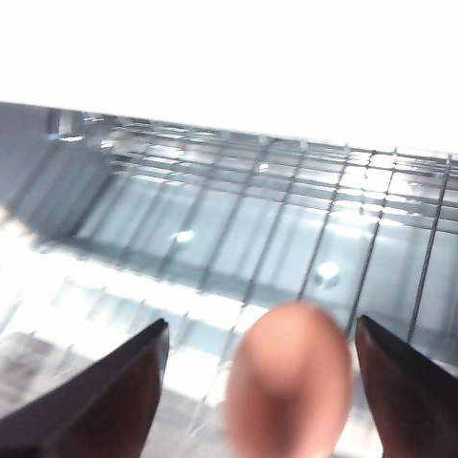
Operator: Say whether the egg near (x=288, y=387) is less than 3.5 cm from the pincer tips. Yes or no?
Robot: yes
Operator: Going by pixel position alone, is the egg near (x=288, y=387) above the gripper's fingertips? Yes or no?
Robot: no
